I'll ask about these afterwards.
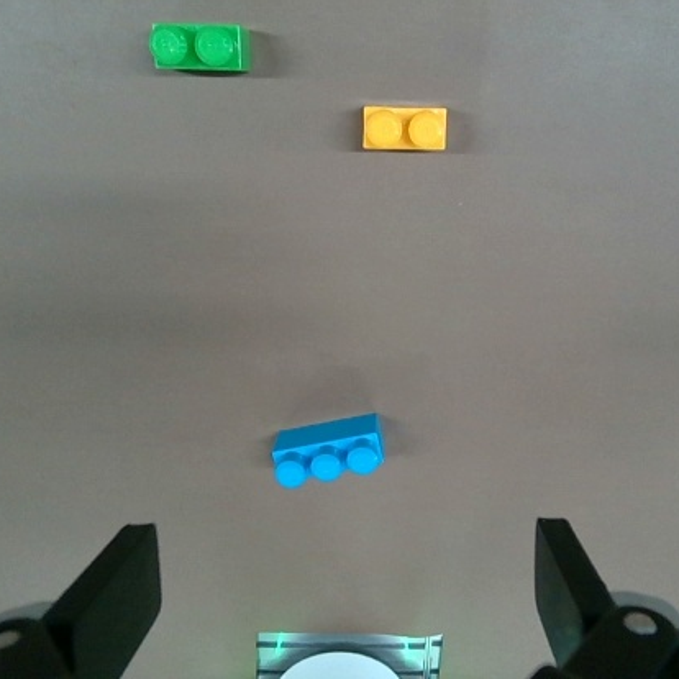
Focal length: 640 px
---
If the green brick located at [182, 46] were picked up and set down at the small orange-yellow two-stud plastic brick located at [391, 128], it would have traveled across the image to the right.
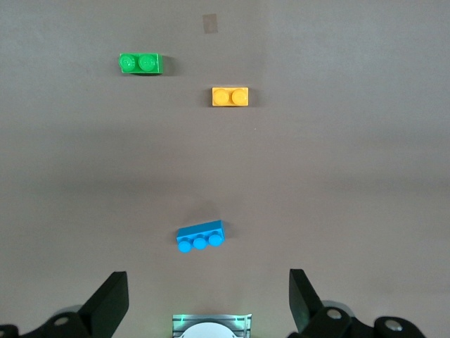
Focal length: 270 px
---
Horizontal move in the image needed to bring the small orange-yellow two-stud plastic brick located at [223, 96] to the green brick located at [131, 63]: left.
